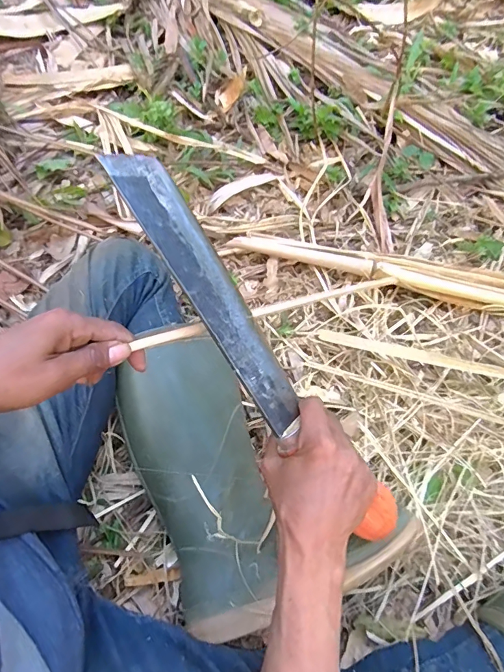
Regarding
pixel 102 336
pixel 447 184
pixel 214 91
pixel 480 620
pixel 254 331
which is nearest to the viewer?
pixel 102 336

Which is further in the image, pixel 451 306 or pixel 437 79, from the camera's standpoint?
pixel 437 79

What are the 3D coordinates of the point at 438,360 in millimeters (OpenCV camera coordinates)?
(243, 32, 551)

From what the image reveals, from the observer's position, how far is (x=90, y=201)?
2.283ft

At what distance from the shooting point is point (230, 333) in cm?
32.5

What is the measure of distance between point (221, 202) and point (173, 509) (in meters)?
0.492

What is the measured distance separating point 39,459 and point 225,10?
3.544 ft

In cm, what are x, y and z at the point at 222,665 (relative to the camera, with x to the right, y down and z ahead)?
(-2.5, 27.7, 35.4)

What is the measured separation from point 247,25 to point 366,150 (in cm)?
46.2

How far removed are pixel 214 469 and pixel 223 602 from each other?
0.121 m

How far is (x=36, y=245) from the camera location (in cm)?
65.8

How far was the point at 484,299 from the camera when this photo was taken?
64.3 cm

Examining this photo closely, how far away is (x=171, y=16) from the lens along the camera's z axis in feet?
3.276

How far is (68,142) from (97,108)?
0.249 ft

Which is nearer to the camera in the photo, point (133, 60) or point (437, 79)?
point (133, 60)

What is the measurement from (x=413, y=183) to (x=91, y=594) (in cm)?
77.3

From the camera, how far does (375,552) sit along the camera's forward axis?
40.5 cm

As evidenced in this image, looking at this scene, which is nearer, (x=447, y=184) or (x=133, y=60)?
(x=447, y=184)

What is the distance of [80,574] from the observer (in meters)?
0.384

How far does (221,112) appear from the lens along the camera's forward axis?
0.823 metres

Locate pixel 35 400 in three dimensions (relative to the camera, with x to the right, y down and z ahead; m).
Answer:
(-0.143, 0.043, 0.279)

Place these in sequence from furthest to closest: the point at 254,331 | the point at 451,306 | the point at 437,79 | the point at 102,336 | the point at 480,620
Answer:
the point at 437,79
the point at 451,306
the point at 480,620
the point at 254,331
the point at 102,336

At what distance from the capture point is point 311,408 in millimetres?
344
